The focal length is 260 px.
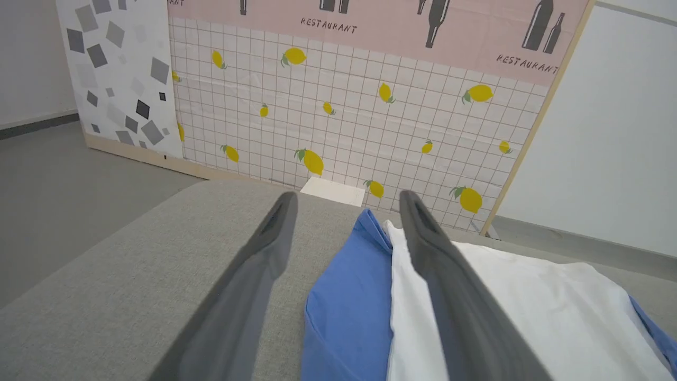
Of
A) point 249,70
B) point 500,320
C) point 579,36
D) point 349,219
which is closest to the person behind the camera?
point 500,320

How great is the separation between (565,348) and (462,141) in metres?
0.703

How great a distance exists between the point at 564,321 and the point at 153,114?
1403 millimetres

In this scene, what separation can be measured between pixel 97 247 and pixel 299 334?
28.0cm

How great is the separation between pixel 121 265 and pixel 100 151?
4.637ft

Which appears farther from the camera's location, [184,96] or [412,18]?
[184,96]

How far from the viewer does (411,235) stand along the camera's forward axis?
0.113m

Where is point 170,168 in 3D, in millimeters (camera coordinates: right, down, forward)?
(-784, -60, 1215)

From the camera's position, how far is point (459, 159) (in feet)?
2.944

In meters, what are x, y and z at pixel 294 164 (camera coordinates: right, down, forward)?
(-0.172, -0.067, 1.052)

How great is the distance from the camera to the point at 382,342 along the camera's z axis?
25.2cm

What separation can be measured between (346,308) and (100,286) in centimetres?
26.7

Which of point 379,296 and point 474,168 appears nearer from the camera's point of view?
point 379,296

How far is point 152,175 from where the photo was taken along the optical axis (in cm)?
118.6

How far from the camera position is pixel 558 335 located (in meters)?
0.282

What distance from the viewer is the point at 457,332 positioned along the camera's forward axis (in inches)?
2.98

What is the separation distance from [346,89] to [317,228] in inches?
24.00

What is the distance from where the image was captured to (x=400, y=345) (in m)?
0.250

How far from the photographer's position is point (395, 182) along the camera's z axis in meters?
0.986

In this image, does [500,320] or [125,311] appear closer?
[500,320]

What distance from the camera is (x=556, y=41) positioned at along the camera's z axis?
2.316 ft

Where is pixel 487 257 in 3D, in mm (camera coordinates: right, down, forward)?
(231, 119, 395)

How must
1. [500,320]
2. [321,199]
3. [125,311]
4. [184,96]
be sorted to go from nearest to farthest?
[500,320]
[125,311]
[321,199]
[184,96]
